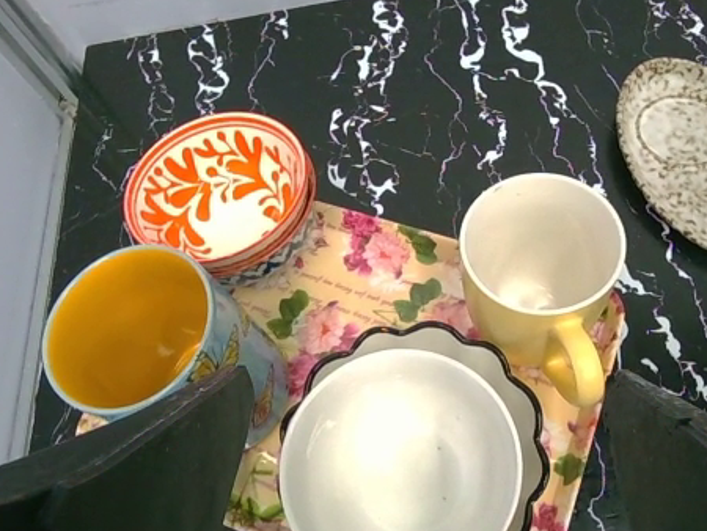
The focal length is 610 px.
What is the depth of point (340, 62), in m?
0.51
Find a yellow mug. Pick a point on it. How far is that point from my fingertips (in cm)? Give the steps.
Where the fingertips would meet: at (424, 385), depth ≈ 14.9 cm
Yellow mug: at (541, 238), depth ≈ 34.7 cm
Forward = object depth - fingertip depth = 34.7 - 14.9 = 19.8 cm
Right of the fingertips ≈ 6.3 cm
Down from the fingertips ≈ -5.8 cm
Straight-line distance = √(forward² + right² + down²) = √(19.8² + 6.3² + (-5.8)²) = 21.6 cm
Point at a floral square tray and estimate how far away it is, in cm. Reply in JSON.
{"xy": [365, 272], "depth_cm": 41.6}
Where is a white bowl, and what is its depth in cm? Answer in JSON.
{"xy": [401, 450], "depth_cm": 34.2}
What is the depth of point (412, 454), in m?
0.34
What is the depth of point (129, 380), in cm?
33.3
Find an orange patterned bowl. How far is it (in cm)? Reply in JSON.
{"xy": [219, 190], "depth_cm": 42.0}
